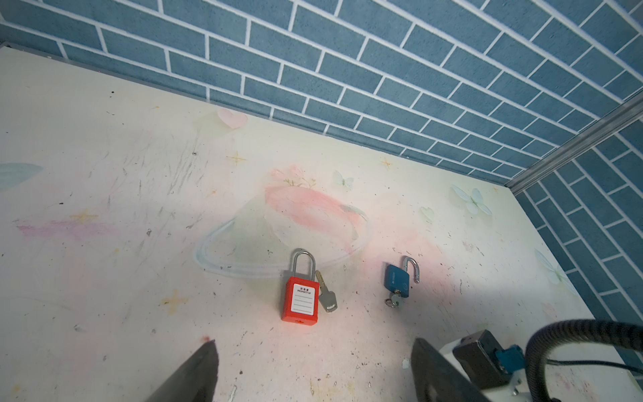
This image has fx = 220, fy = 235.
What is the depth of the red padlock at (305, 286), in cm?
27.3
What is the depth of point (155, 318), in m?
0.227
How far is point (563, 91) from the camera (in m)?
0.480
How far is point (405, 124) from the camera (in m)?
0.521
